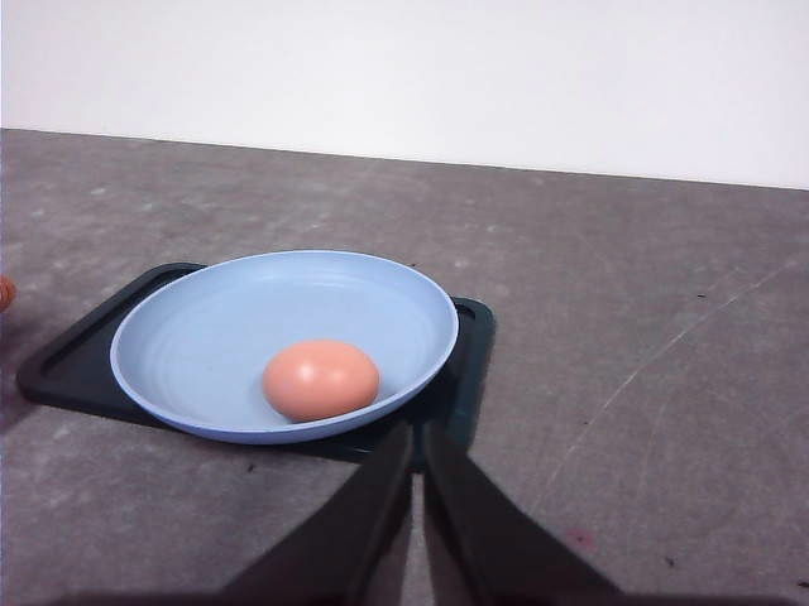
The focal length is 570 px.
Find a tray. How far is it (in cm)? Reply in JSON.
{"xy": [68, 375], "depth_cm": 34.1}
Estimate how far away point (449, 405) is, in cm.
32.2
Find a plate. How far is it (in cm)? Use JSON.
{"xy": [192, 350], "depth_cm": 35.3}
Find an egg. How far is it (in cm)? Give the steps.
Location: (316, 379)
Endpoints: (264, 391), (374, 365)
Span in the image = √((374 − 264)² + (391 − 365)²) = 113 px
Real span ≈ 5.7 cm
Depth = focal length × real span / span in the image = 570 × 5.7 / 113 = 28.8 cm
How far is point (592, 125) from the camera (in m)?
0.68
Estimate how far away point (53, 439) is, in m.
0.30
